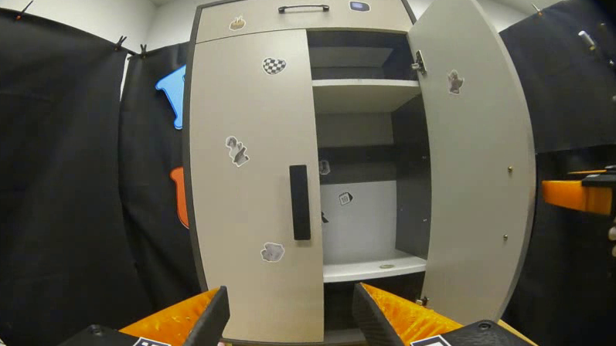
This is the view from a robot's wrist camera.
Question: Need depth of point (162, 238) from the camera. In inches, please. Reply in plain English.
Answer: Somewhere near 37.1 in.

Question: Tell me how far into the scene point (246, 162) sits, measured from the camera. In inches, please. Reply in plain English.
Answer: The depth is 18.1 in.

Question: Measure the straight-line distance from point (440, 266) to point (246, 162). In inches, please. Reply in plain English.
Answer: My estimate is 17.9 in.

